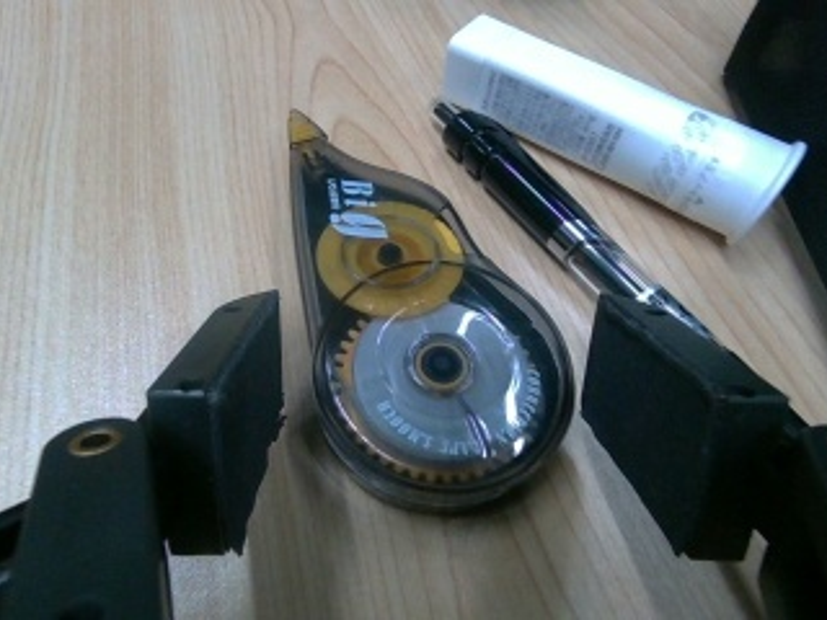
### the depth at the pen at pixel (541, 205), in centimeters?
approx. 13.5 cm

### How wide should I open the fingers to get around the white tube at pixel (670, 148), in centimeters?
approx. 2.3 cm

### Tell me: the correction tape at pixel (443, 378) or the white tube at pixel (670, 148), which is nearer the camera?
the correction tape

